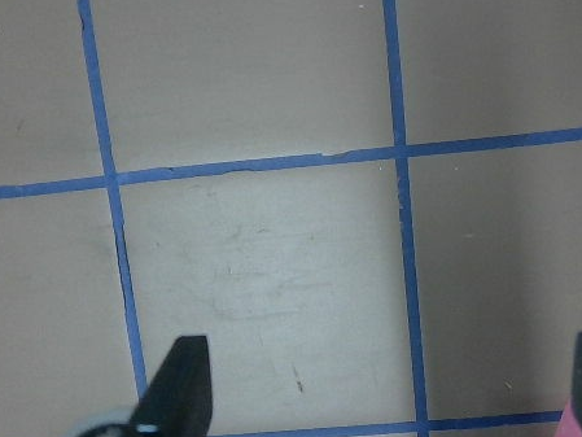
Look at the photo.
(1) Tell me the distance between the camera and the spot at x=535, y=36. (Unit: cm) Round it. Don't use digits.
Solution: Forty-five centimetres.
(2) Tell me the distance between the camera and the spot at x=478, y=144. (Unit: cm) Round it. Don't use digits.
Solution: Forty-seven centimetres.
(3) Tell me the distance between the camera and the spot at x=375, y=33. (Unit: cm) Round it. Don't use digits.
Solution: Forty-six centimetres.
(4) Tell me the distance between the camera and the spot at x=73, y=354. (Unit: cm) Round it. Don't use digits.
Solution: Fifty-five centimetres.
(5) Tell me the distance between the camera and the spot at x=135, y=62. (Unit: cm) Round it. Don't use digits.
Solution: Forty-nine centimetres.
